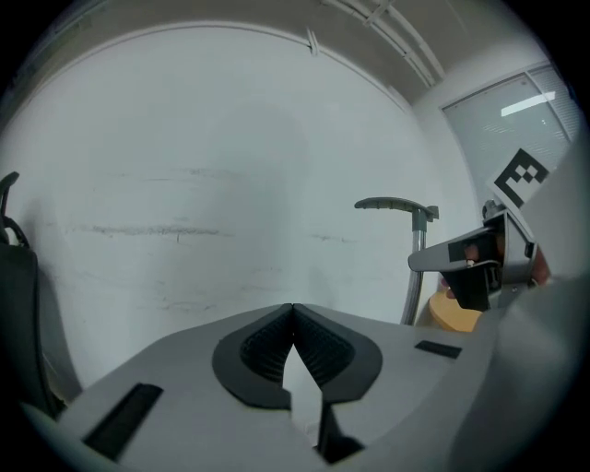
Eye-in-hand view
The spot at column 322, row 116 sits 32.0 centimetres from the camera.
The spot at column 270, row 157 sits 25.8 centimetres from the camera.
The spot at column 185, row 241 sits 19.4 centimetres from the camera.
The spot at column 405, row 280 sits 41.2 centimetres from the camera.
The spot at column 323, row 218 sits 29.3 centimetres from the camera.
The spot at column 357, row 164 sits 35.0 centimetres from the camera.
